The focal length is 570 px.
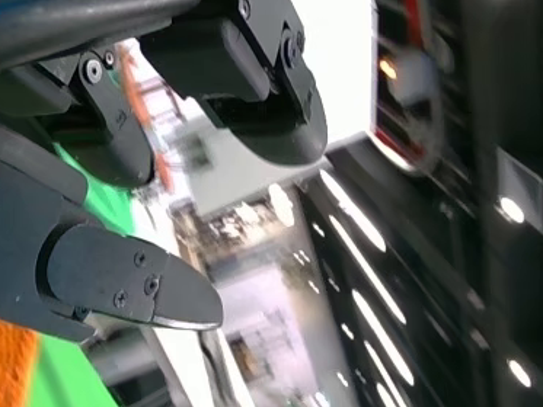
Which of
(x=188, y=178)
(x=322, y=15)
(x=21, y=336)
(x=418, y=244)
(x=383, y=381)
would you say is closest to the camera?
(x=21, y=336)

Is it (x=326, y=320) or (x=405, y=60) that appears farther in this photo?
(x=326, y=320)

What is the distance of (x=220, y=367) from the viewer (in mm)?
2281

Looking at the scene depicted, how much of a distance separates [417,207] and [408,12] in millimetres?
1992

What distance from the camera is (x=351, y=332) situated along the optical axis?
582.5cm

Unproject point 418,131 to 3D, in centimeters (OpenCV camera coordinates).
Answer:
(115.8, -57.9, 460.5)

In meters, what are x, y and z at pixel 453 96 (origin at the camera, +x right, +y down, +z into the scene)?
(1.292, -0.769, 4.137)

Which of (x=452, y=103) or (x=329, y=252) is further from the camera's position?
(x=329, y=252)

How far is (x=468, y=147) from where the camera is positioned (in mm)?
4305

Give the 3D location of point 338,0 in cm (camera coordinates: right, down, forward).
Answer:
(23.3, -71.1, 196.7)

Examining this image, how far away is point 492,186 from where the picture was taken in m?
4.169

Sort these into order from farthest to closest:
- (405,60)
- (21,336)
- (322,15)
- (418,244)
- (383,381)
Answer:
(383,381) > (418,244) > (405,60) > (322,15) > (21,336)

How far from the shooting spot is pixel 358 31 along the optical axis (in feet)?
6.707

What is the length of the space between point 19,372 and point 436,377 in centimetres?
619.6

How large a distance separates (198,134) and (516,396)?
179.06 inches

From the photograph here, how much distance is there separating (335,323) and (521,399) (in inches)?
66.31

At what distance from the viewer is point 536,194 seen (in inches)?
150.71

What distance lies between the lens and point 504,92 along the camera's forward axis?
3591mm

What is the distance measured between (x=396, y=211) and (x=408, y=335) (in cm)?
138.8

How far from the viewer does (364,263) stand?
5707 mm

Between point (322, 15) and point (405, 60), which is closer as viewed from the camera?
point (322, 15)

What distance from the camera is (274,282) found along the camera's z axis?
5521 mm

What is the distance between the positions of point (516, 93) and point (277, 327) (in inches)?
123.01
